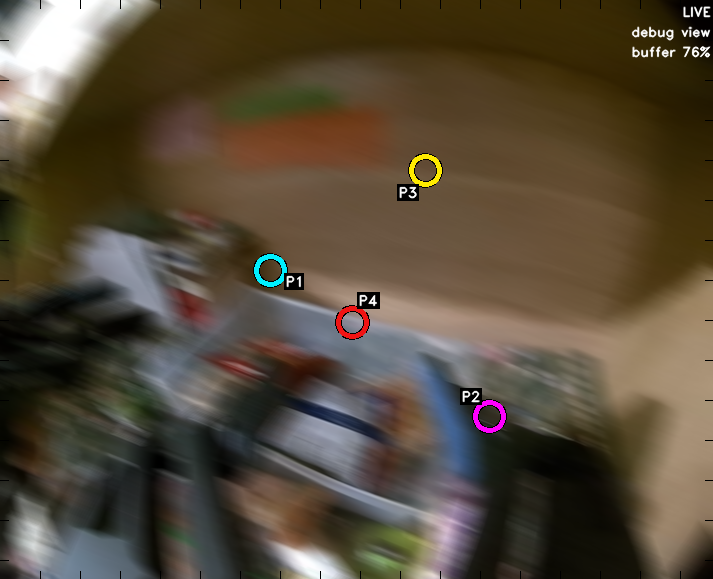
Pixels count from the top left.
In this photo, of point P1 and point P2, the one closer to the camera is point P2.
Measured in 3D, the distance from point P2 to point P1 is 0.362 m.
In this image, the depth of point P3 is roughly 0.260 m.
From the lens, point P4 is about 0.287 m away.
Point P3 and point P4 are 0.169 m apart.
